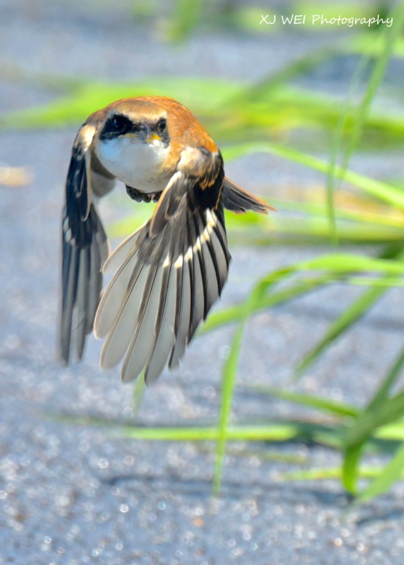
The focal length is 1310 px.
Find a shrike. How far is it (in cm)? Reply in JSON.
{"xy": [159, 247], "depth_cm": 51.0}
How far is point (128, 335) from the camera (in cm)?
49.0
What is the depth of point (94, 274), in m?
0.564
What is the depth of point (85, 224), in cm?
55.3
